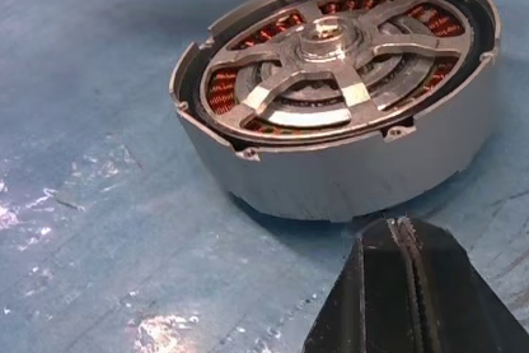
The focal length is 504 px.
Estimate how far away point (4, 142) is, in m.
0.21
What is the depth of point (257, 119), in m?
0.14
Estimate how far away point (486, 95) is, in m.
0.14
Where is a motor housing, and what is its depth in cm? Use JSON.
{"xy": [346, 158], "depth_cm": 12.3}
